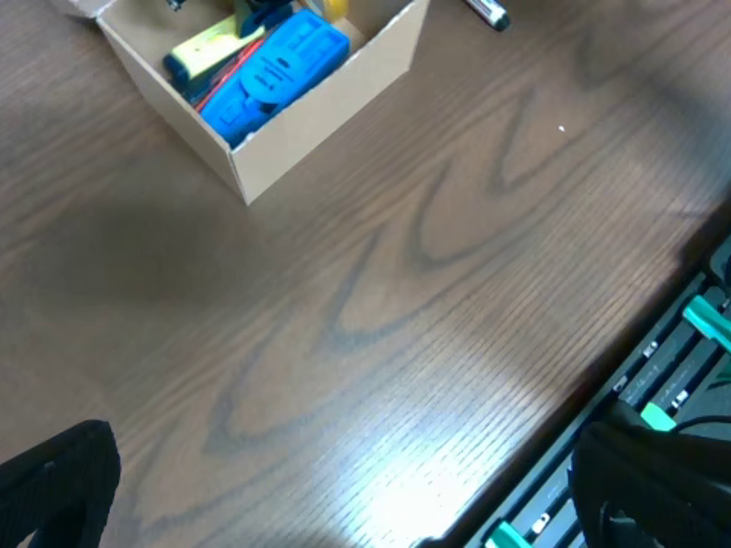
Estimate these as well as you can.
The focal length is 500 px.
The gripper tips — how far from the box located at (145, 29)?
Roughly 38 cm
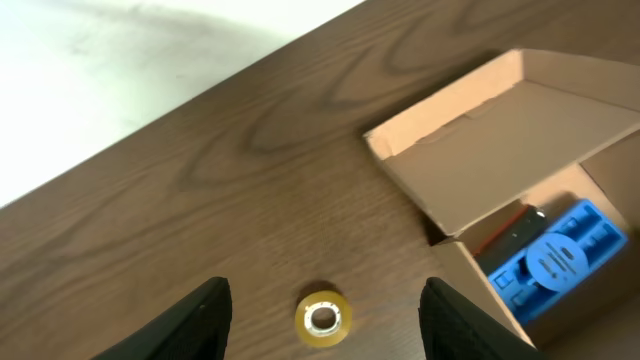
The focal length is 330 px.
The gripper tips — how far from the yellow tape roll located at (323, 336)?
Roughly 26 cm
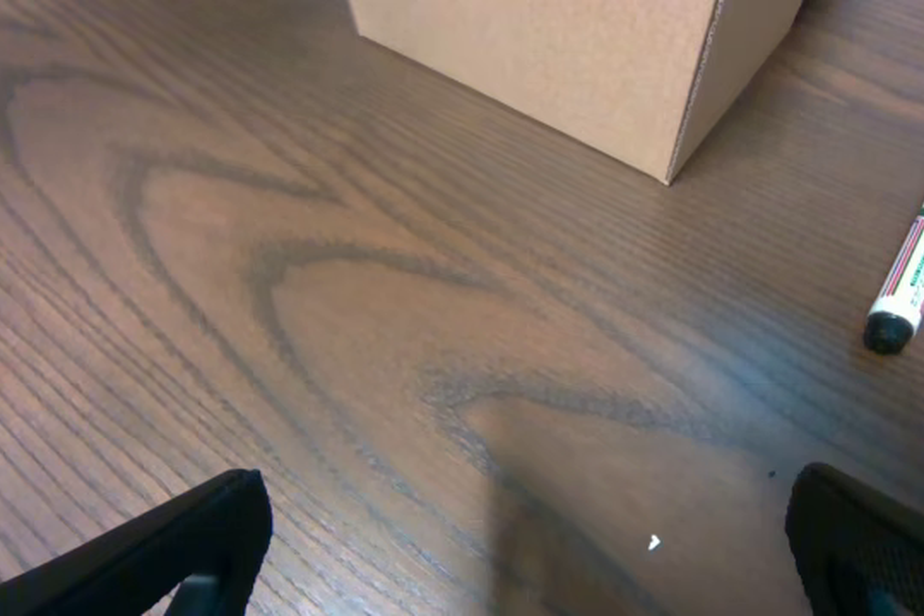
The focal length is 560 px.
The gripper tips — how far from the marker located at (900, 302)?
Roughly 17 cm
